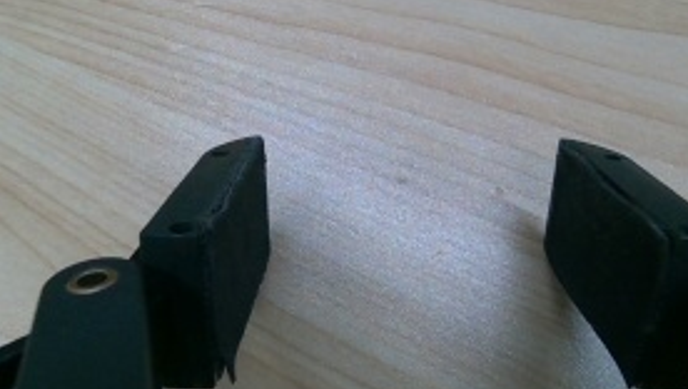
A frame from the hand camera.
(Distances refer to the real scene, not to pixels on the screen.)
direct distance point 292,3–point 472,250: 8 cm
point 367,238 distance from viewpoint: 11 cm
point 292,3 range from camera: 14 cm
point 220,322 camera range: 7 cm
